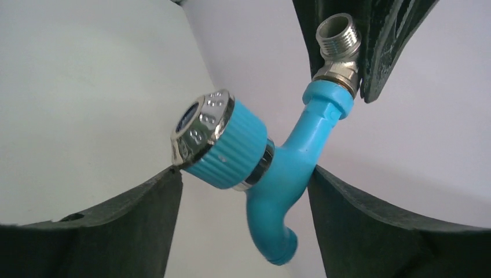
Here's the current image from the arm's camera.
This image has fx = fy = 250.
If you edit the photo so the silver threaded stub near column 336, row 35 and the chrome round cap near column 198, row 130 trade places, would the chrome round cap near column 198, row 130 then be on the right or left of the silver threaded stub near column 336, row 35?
Right.

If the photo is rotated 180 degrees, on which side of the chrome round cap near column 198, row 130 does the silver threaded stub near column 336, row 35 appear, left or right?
Left.

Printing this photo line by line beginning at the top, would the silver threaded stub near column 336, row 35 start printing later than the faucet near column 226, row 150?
No.

